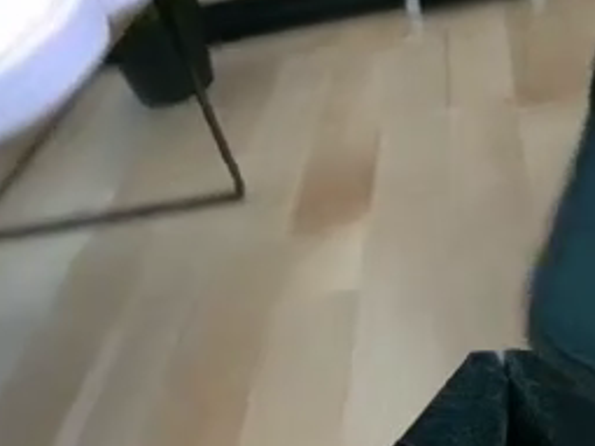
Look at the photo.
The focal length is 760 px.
camera-to-surface at (437, 211) distance: 43 centimeters
camera-to-surface at (15, 75) distance: 26 centimeters
camera-to-surface at (64, 10) distance: 28 centimeters
camera-to-surface at (509, 395) distance: 8 centimeters
camera-to-surface at (474, 33) distance: 60 centimeters
